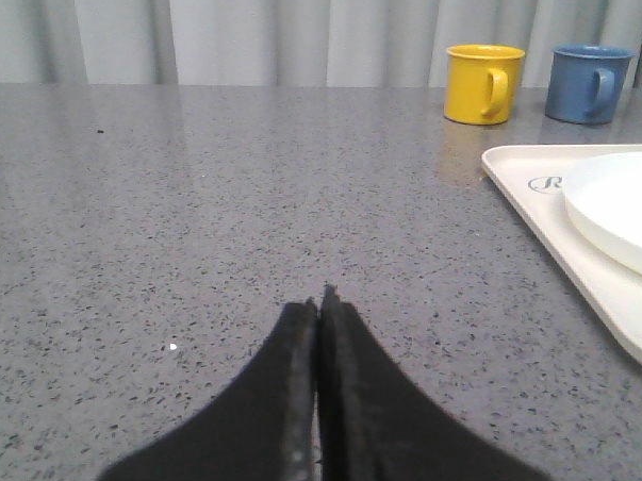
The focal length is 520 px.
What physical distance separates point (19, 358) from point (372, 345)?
186mm

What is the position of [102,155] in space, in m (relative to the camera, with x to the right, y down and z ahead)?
(-0.186, -0.072, 0.445)

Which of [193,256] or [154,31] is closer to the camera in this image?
[193,256]

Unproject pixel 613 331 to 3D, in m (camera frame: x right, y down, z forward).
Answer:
(0.126, 0.039, 0.227)

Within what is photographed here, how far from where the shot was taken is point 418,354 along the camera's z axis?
0.225m

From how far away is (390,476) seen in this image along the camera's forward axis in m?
0.060

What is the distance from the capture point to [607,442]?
0.610 feet

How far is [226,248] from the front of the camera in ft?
1.002

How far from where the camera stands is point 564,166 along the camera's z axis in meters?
0.422

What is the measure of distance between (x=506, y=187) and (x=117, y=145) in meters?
0.334

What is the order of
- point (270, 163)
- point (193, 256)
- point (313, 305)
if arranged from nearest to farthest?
point (313, 305) → point (193, 256) → point (270, 163)

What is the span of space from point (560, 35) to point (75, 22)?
622 millimetres

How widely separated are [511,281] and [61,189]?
0.312 meters

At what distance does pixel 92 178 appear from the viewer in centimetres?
40.1

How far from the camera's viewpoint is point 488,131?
52.2 centimetres

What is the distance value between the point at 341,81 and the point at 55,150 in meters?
0.377

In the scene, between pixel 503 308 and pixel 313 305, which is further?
pixel 503 308

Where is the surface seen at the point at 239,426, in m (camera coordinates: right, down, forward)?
(-0.011, 0.025, 0.071)

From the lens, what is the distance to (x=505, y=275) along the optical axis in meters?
0.282

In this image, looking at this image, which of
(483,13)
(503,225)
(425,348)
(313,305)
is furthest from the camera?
(483,13)

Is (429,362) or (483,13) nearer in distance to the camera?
(429,362)

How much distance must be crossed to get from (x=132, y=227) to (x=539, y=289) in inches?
9.43

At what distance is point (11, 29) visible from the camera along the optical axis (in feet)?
2.152
